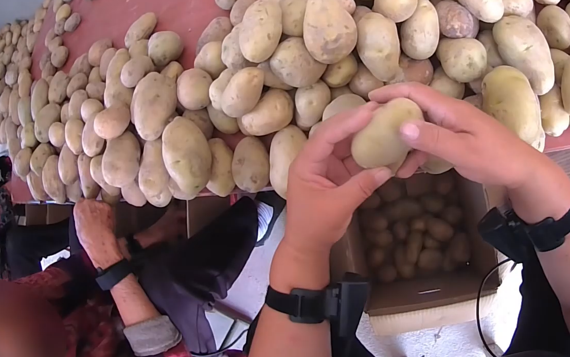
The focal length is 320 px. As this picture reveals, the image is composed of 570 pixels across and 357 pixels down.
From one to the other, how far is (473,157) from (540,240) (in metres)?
0.113

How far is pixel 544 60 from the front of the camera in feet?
0.860

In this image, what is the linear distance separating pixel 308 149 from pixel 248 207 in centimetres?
48.5

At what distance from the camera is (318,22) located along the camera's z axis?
294mm

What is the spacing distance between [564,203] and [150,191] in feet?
1.617

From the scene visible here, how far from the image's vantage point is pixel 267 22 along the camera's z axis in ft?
1.006

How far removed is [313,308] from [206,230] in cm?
44.4

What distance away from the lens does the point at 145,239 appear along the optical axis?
67.5 centimetres

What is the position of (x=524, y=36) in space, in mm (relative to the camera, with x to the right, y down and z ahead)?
(275, -168, 267)

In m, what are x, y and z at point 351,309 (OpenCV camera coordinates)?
(0.062, 0.139, 0.309)

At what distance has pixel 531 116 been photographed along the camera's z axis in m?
0.254

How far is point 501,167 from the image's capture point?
0.665 ft

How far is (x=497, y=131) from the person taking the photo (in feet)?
0.670

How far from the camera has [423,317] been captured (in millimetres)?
532

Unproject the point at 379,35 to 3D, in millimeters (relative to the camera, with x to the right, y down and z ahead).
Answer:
(93, -148, 294)

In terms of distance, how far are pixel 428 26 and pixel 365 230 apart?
543 mm

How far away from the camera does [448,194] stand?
68.9 cm

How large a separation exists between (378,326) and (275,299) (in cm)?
36.1
